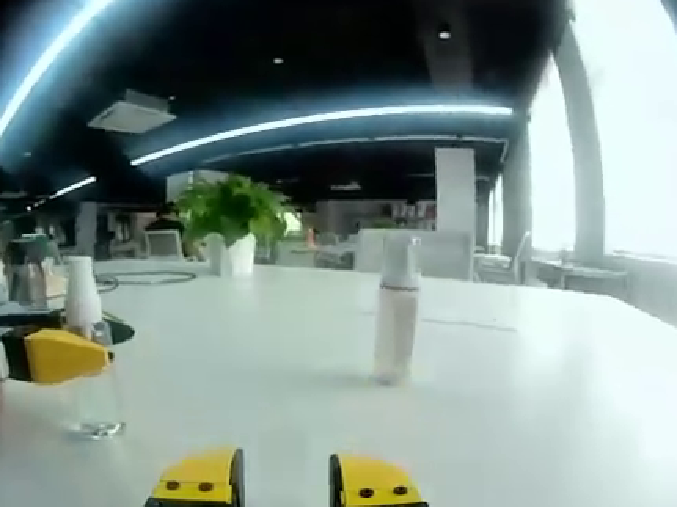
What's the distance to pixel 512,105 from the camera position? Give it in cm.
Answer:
359.2 cm
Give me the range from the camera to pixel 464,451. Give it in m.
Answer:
0.162 m
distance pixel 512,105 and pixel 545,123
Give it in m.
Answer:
0.739 m
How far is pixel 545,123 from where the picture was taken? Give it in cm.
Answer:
300.1 cm
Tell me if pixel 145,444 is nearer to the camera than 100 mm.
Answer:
Nope
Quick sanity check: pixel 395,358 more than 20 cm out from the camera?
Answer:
Yep
